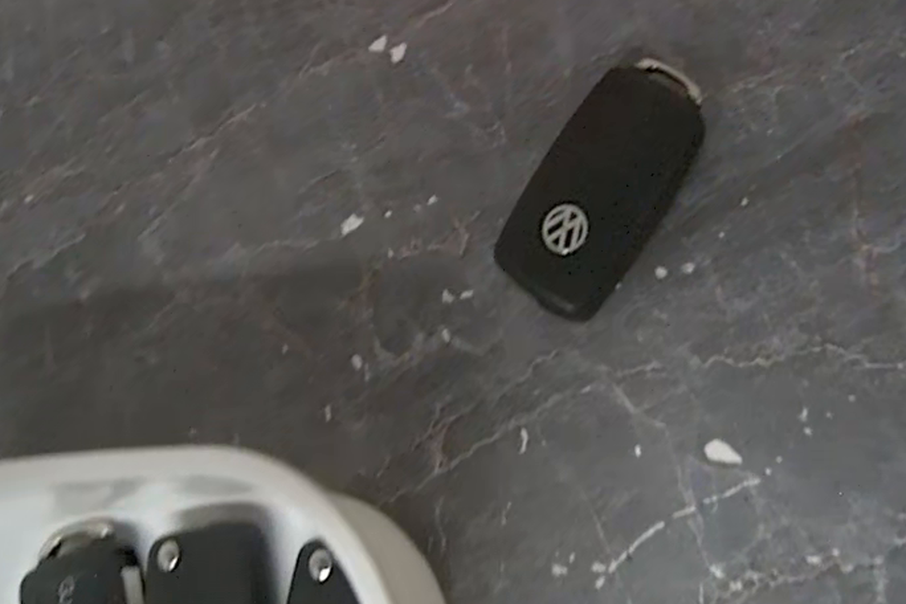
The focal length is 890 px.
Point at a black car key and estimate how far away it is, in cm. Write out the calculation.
Location: (595, 200)
Endpoints: (532, 294), (680, 73)
Apparent size = √((680 - 532)² + (294 - 73)²) = 266 px
Real size ≈ 6.9 cm
Distance from the camera = focal length × real size / apparent size = 890 × 6.9 / 266 = 23.1 cm
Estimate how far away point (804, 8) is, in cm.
24.6
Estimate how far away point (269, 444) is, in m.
0.257
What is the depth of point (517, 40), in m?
0.265
